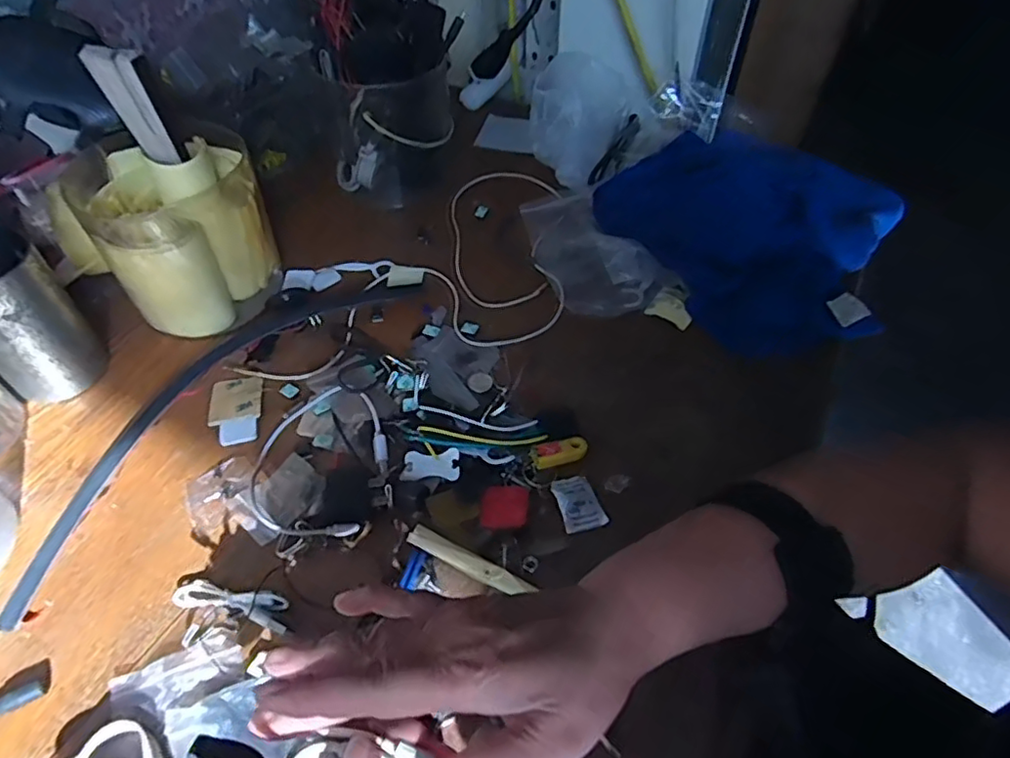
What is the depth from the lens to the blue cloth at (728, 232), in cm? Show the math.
Edge pixels: (593, 212), (904, 212)
Physical size across the line of sight ≈ 27.3 cm
Apparent size = 904 − 593 = 311 px
Focal length ≈ 620 px
Depth = focal length × physical size / apparent size = 620 × 27.3 / 311 = 54.4 cm
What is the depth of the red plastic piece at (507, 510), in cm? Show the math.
Edge pixels: (480, 507), (529, 507)
Physical size across the line of sight ≈ 3.2 cm
Apparent size = 529 − 480 = 49 px
Depth = focal length × physical size / apparent size = 620 × 3.2 / 49 = 40.5 cm
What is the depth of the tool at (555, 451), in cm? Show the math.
Edge pixels: (531, 459), (588, 446)
Physical size across the line of sight ≈ 4.1 cm
Apparent size = √((588 − 531)² + (459 − 446)²) = 58 px
Depth = focal length × physical size / apparent size = 620 × 4.1 / 58 = 43.8 cm
